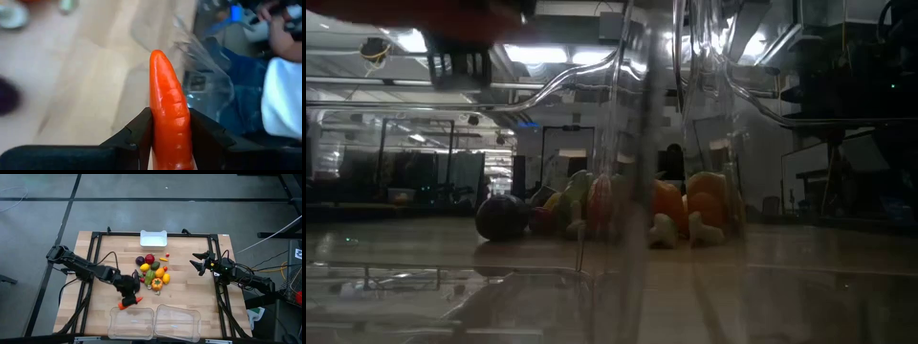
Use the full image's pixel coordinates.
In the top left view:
I want to know the distance between the gripper fingertips and the orange carrot @ [170, 113]. Report lengths in cm. Number only.
Answer: 2.5
